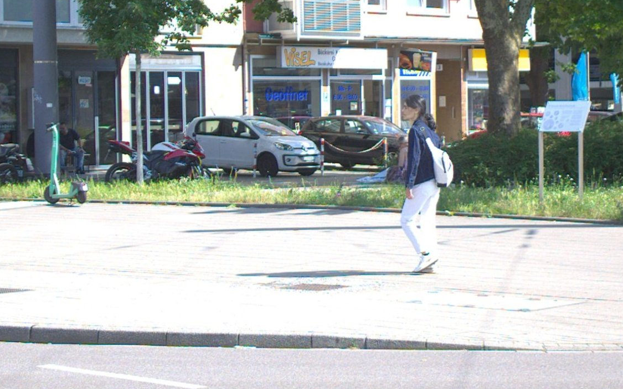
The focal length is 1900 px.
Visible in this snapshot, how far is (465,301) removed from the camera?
15364 millimetres

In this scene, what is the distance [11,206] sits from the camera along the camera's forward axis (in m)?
26.8

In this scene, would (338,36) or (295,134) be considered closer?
(295,134)

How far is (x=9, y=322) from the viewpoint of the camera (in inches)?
529

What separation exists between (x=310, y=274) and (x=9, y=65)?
97.2ft

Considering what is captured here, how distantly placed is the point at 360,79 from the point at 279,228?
4003cm

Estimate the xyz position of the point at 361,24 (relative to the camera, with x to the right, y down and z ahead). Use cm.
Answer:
(142, -482, 5393)

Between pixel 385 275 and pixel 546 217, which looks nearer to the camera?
pixel 385 275

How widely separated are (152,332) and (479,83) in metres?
48.8

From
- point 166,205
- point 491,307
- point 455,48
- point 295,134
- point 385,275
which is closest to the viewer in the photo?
point 491,307

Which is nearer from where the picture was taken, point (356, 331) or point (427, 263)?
point (356, 331)

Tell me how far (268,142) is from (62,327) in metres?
32.1

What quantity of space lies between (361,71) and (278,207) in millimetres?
37224

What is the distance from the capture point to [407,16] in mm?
58033

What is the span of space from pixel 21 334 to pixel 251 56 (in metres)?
39.3

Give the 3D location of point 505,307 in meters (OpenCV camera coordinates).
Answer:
(1.53, 0.88, 14.97)

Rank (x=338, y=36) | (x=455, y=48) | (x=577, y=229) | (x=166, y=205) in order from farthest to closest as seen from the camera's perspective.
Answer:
(x=455, y=48) → (x=338, y=36) → (x=166, y=205) → (x=577, y=229)

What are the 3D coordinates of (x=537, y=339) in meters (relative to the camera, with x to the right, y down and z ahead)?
(1.54, 0.98, 12.94)

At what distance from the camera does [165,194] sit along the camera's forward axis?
89.4ft

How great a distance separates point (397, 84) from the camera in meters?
57.8

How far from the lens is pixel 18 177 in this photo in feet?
102

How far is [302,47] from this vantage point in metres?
53.4

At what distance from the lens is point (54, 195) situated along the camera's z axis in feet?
92.9
